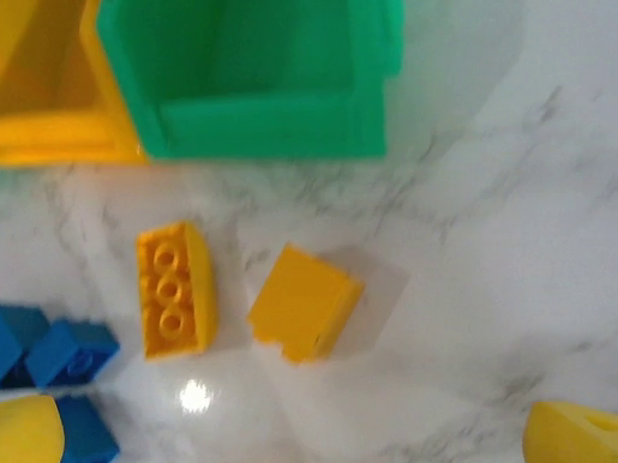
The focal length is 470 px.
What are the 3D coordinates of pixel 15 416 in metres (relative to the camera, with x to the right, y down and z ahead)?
(-0.051, 0.032, 0.078)

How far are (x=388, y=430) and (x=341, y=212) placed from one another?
0.328 ft

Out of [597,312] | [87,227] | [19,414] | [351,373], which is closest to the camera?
[19,414]

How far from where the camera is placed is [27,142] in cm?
25.8

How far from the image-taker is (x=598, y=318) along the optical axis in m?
0.19

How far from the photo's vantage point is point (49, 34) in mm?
305

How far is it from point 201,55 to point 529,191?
0.18 m

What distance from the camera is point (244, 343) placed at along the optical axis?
230 millimetres

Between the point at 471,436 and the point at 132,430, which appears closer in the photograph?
the point at 471,436

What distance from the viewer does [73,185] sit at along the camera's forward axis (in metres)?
0.29

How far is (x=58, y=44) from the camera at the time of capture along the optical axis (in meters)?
0.31

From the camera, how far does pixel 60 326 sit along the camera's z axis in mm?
229

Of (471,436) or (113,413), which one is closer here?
(471,436)

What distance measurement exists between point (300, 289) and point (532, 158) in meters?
0.12

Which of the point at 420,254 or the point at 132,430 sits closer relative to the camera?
the point at 420,254

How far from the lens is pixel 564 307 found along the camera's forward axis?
19.1 centimetres

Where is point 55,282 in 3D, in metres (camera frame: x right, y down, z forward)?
(-0.153, 0.031, 0.278)

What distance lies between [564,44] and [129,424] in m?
0.28

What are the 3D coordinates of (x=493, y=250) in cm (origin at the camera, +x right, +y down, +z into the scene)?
(7.9, 0.8, 20.4)

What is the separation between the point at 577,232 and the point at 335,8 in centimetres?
16.4

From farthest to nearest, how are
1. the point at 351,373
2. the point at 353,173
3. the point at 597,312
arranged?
the point at 353,173
the point at 351,373
the point at 597,312

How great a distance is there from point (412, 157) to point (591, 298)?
95mm

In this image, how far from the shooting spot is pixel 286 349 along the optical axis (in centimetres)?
19.2
